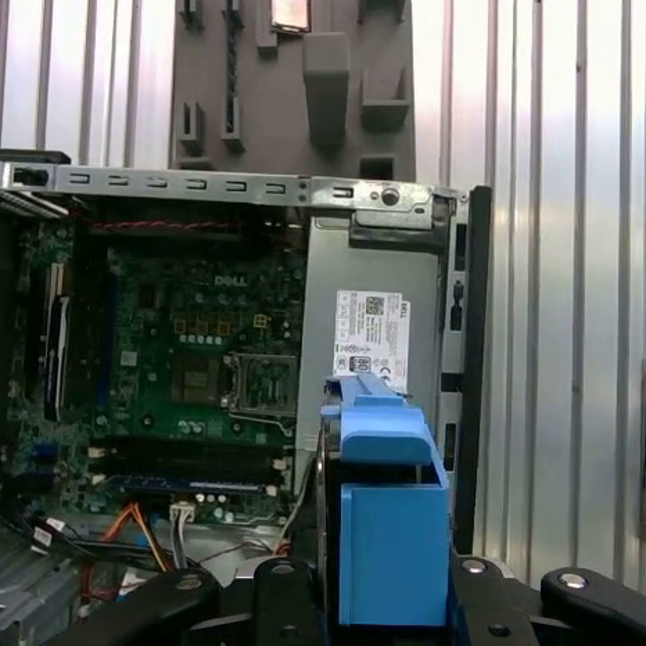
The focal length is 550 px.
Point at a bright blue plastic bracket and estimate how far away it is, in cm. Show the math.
Position in the image: (395, 524)
Edges: (341, 504), (448, 496)
Size in pixels = √((448 − 341)² + (504 − 496)²) = 107 px
Real size ≈ 2.1 cm
Distance = focal length × real size / size in pixels = 550 × 2.1 / 107 = 10.8 cm
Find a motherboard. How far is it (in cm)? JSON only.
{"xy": [155, 381], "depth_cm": 45.9}
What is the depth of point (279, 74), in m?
0.478
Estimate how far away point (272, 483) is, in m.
0.444
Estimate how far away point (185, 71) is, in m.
0.481
